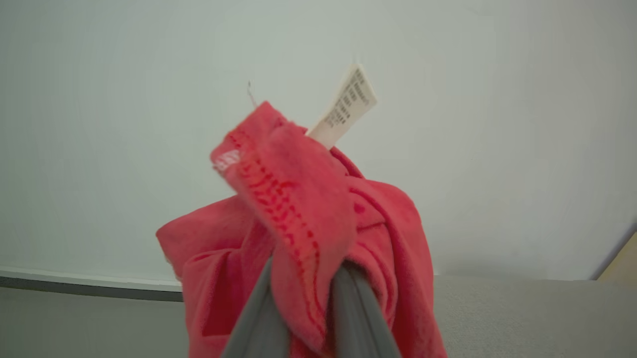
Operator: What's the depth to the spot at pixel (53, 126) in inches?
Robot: 17.3 inches
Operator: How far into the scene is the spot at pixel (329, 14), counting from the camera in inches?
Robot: 16.3 inches
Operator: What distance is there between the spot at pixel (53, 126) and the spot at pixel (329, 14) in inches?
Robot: 21.9 inches
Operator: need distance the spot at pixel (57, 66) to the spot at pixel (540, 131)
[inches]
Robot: 38.8 inches
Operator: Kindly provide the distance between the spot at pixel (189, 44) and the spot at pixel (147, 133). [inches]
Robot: 7.3 inches
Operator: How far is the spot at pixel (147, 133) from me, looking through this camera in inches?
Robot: 18.4 inches
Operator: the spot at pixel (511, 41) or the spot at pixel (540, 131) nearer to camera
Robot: The spot at pixel (511, 41)
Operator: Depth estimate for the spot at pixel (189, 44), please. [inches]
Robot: 16.3 inches
